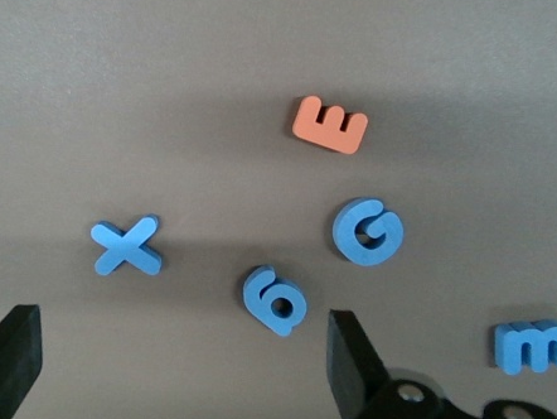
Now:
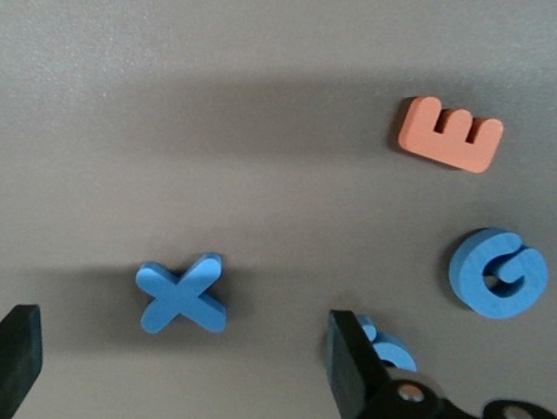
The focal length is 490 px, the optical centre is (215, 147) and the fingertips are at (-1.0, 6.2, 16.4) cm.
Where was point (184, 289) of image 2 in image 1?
[128, 241]
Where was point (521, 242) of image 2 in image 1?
[382, 207]
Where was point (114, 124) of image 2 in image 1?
[76, 114]
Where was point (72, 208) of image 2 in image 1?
[42, 179]
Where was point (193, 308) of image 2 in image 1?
[135, 256]
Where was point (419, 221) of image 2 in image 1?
[308, 191]
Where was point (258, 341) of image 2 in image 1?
[186, 282]
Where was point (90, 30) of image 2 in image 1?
[58, 42]
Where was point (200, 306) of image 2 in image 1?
[141, 254]
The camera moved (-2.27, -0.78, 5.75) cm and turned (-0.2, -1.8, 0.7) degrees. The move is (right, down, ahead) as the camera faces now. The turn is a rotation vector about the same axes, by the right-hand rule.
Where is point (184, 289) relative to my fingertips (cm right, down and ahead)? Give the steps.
Match in image 1: (128, 241)
Lens distortion: small
With the camera's turn undone = (128, 241) rotated by (0.2, 1.8, -0.7) degrees = (145, 240)
Shift in y = 240 - 289 = -49 px
Pixels from centre = 240 - 147 = 93 px
Depth = (focal length * move down - pixels from centre * move ahead) / shift = (490 * (-0.78) - 93 * 5.75) / (-49) = (-382.2 - 534.75) / (-49) = -916.95 / (-49) = 18.7 cm
Right of the camera = (x - centre x) * depth / focal length = (184 - 215) * 18.7 / 490 = -1.2 cm
Down from the camera = (y - centre y) * depth / focal length = (289 - 147) * 18.7 / 490 = 5.4 cm
Offset = (right, down, depth) - fingertips = (-1.2, 5.4, 18.7) - (-1.0, 6.2, 16.4) = (-0.2, -0.8, 2.3) cm
Is that point where the fingertips would close? no
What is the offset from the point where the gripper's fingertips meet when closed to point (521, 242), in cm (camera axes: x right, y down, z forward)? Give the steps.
Match in image 1: (382, 207)
Lens distortion: small
With the camera's turn undone = (382, 207) rotated by (0.2, 1.8, -0.7) degrees = (400, 204)
Shift in x = 400 - 521 = -121 px
Pixels from centre = 400 - 215 = 185 px
Depth = (focal length * move right - pixels from centre * move ahead) / shift = (490 * (-2.27) - 185 * 5.75) / (-121) = (-1112.3 - 1063.75) / (-121) = -2176.05 / (-121) = 18.0 cm
Right of the camera = (x - centre x) * depth / focal length = (521 - 215) * 18.0 / 490 = 11.2 cm
Down from the camera = (y - centre y) * depth / focal length = (242 - 147) * 18.0 / 490 = 3.5 cm
Offset = (right, down, depth) - fingertips = (11.2, 3.5, 18.0) - (-1.0, 6.2, 16.4) = (12.2, -2.7, 1.6) cm
Is that point where the fingertips would close? no
